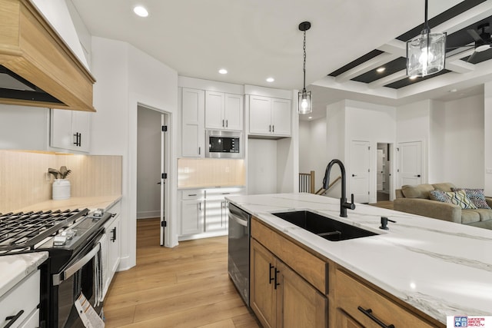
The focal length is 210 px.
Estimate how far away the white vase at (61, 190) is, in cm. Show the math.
Opposite edges: (60, 178), (60, 200)
Actual size ≈ 23.4 cm
Apparent size = 200 − 178 = 22 px
Depth = focal length × actual size ÷ apparent size = 210 × 23.4 ÷ 22 = 223.4 cm
